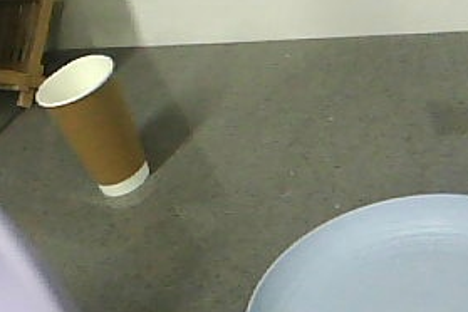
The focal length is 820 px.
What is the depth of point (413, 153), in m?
0.743
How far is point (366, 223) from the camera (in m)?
0.662
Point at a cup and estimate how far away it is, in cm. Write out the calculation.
Pixel: (81, 93)
Edges: (64, 65), (145, 180)
Apparent span = √((145 - 64)² + (180 - 65)²) = 141 px
Real span ≈ 15.0 cm
Distance from the camera = focal length × real span / apparent span = 820 × 15.0 / 141 = 87.2 cm
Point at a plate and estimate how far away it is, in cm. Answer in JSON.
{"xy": [420, 311], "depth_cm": 59.4}
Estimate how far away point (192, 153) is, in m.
0.901
